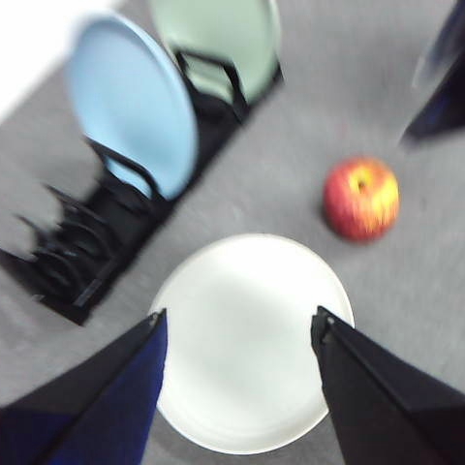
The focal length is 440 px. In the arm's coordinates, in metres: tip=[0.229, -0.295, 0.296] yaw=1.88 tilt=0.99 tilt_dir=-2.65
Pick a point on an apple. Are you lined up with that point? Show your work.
Apple: pixel (361, 198)
Going straight down, the gripper lands at: (341, 459)
Gap right in the image ~ 0.055 m
Gap up in the image ~ 0.200 m
Image right, in the arm's axes = (cos(yaw), sin(yaw)) = (cos(1.88), sin(1.88)) = (-0.304, 0.953)
Image up, in the arm's axes = (-sin(yaw), cos(yaw)) = (-0.953, -0.304)
Move = gap right * image right + gap up * image up = 0.055 * (-0.304, 0.953) + 0.200 * (-0.953, -0.304) = (-0.207, -0.008) m
Target = tip + move = (0.229, -0.295) + (-0.207, -0.008) = (0.022, -0.303) m
Distance to move = sqrt((-0.207)**2 + (-0.008)**2) = 0.207 m
Lined up (within 0.02 m)? 0.207 >= 0.02, so no
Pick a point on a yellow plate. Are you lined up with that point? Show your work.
Yellow plate: pixel (249, 358)
Going straight down, the gripper lands at: (341, 459)
Gap right in the image ~ -0.072 m
Gap up in the image ~ 0.086 m
Image right, in the arm's axes = (cos(yaw), sin(yaw)) = (cos(1.88), sin(1.88)) = (-0.304, 0.953)
Image up, in the arm's axes = (-sin(yaw), cos(yaw)) = (-0.953, -0.304)
Move = gap right * image right + gap up * image up = -0.072 * (-0.304, 0.953) + 0.086 * (-0.953, -0.304) = (-0.060, -0.095) m
Target = tip + move = (0.229, -0.295) + (-0.060, -0.095) = (0.169, -0.390) m
Distance to move = sqrt((-0.060)**2 + (-0.095)**2) = 0.112 m
Lined up (within 0.02 m)? 0.112 >= 0.02, so no
